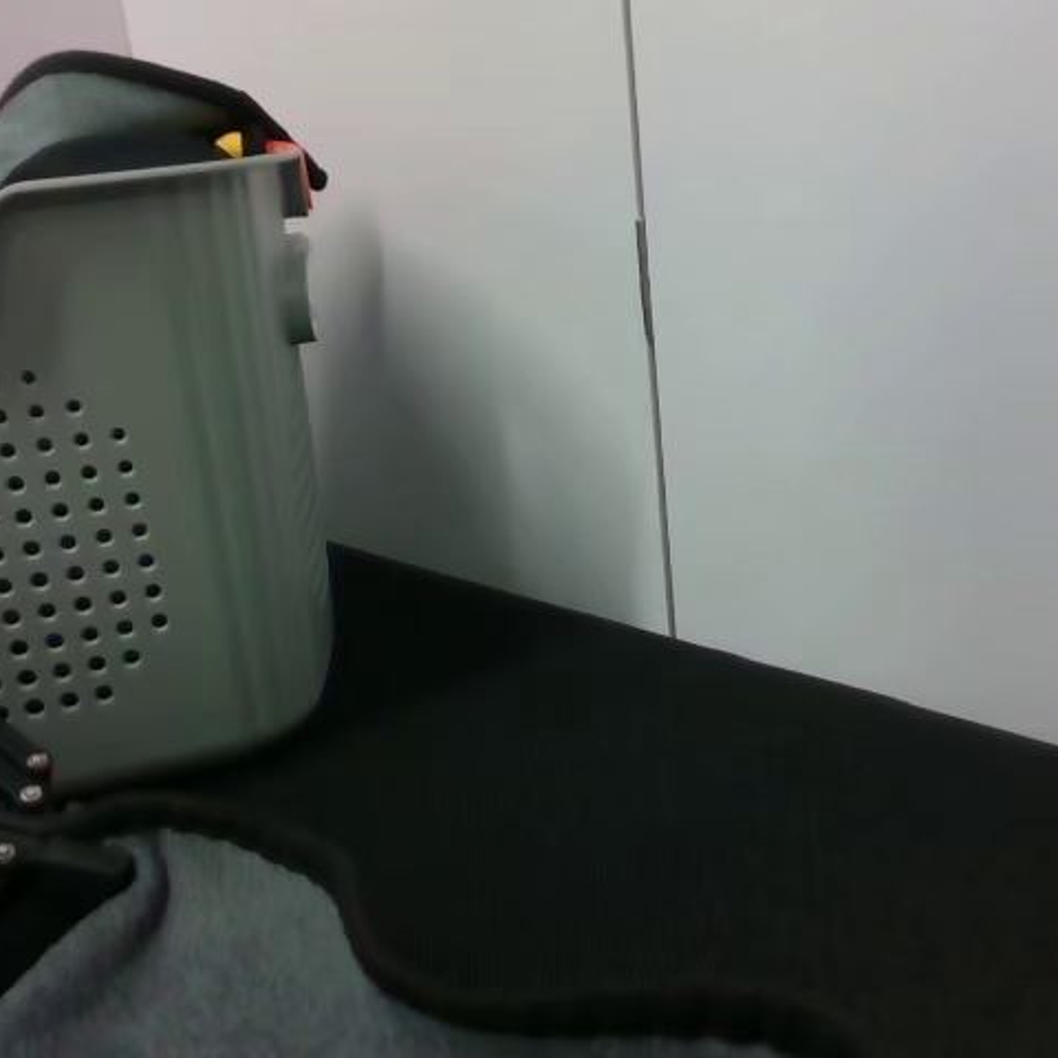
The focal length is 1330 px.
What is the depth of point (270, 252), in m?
0.438
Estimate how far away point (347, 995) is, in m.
0.360
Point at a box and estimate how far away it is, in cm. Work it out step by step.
Position in the image: (106, 483)
Edge pixels: (83, 176), (117, 779)
Size in the image = √((117 − 83)² + (779 − 176)²) = 604 px
Actual size ≈ 19.4 cm
Depth = focal length × actual size ÷ size in the image = 1330 × 19.4 ÷ 604 = 42.7 cm
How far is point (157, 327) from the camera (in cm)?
40.4
